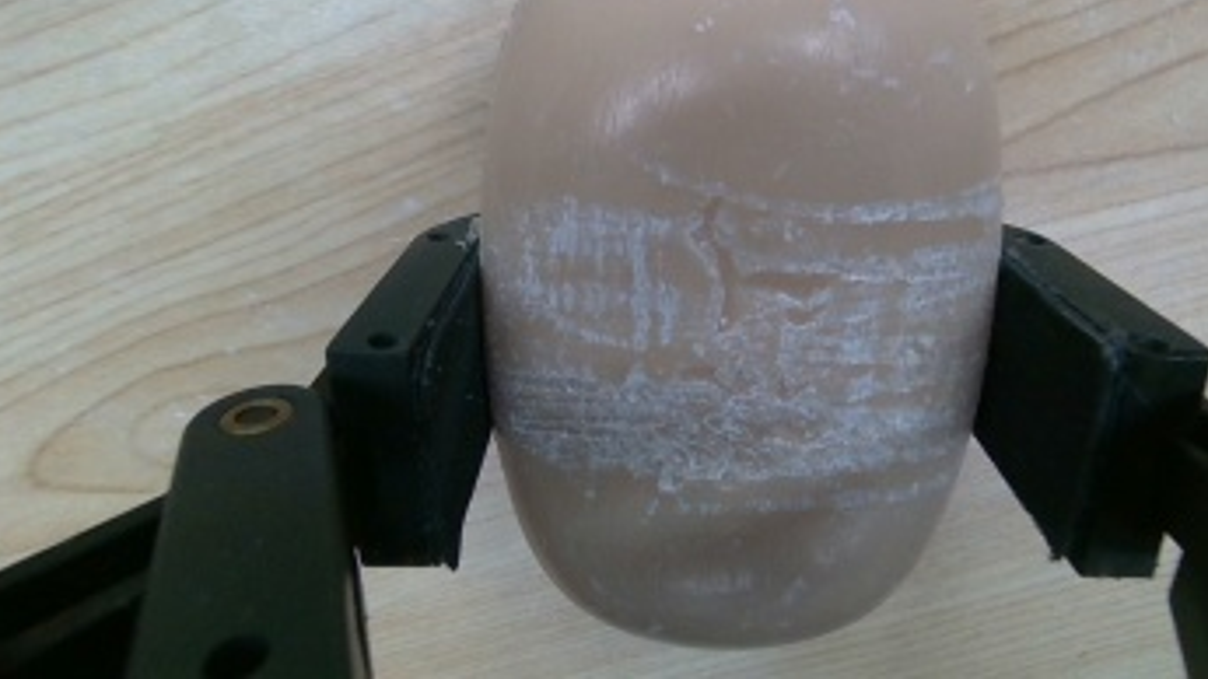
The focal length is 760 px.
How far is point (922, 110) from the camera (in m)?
0.065
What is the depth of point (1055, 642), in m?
0.140
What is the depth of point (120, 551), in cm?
6.3
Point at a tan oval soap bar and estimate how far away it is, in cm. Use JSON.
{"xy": [744, 180], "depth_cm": 6.3}
